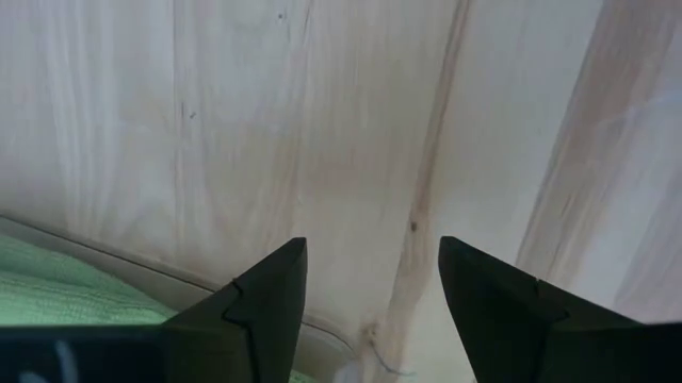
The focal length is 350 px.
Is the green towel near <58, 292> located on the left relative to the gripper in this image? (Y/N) Y
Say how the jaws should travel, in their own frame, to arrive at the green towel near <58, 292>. left by 116 mm, down by 21 mm, forward by 9 mm
